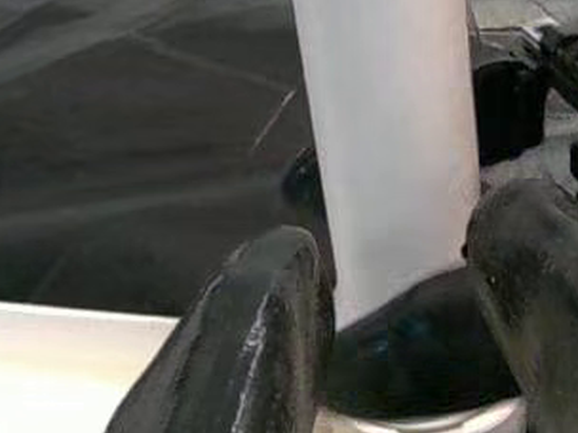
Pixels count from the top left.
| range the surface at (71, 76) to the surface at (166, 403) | 410 mm |
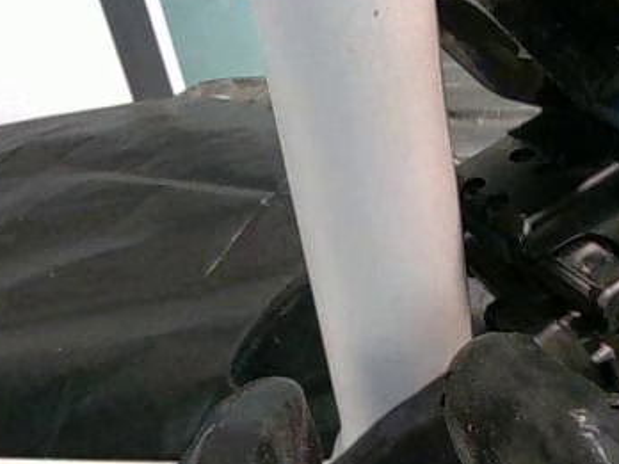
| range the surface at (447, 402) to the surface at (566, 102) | 86 mm |
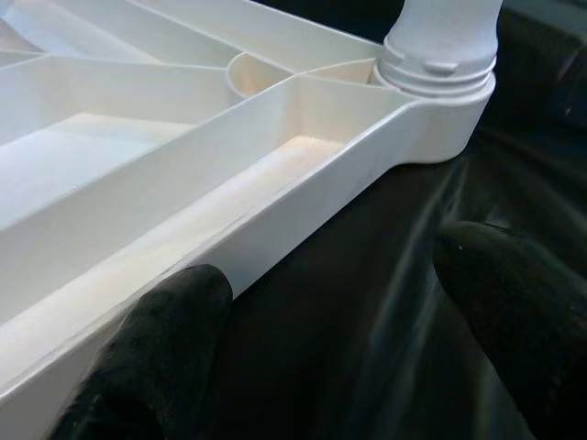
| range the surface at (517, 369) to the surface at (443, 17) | 155 mm |
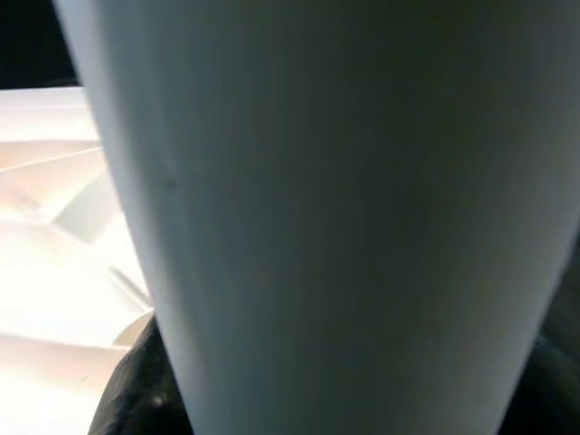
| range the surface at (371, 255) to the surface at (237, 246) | 16 mm |
